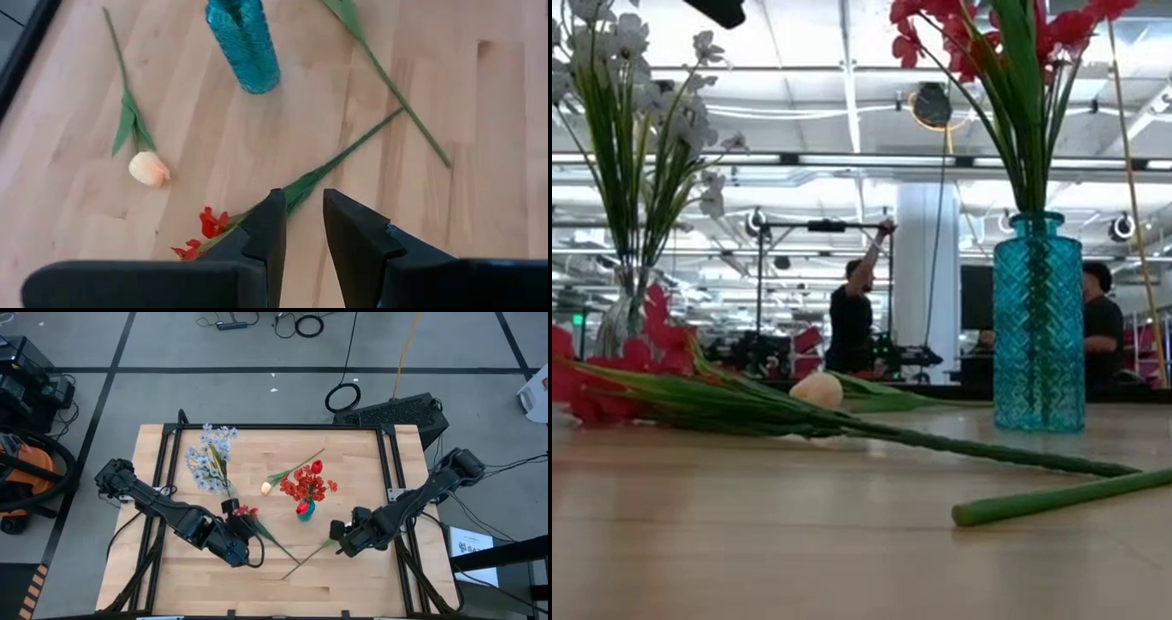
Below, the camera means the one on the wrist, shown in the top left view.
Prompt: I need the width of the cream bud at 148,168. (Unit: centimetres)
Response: About 4.6 centimeters

